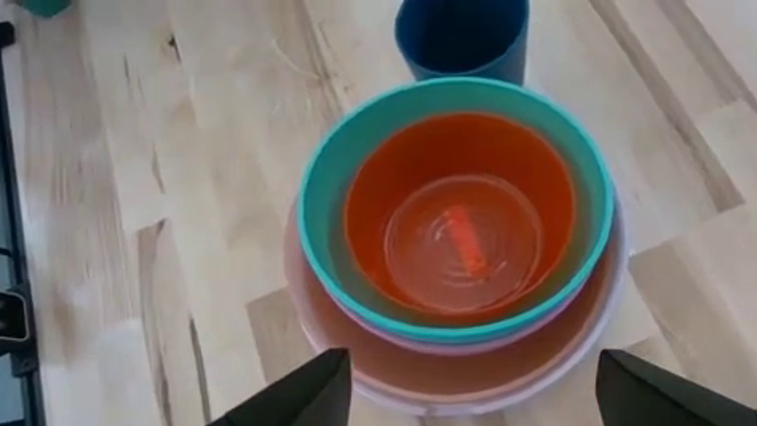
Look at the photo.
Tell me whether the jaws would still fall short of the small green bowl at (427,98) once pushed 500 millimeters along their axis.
No.
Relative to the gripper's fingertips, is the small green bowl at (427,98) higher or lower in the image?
Higher.
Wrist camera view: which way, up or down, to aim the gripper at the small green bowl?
Up.
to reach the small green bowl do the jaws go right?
No.
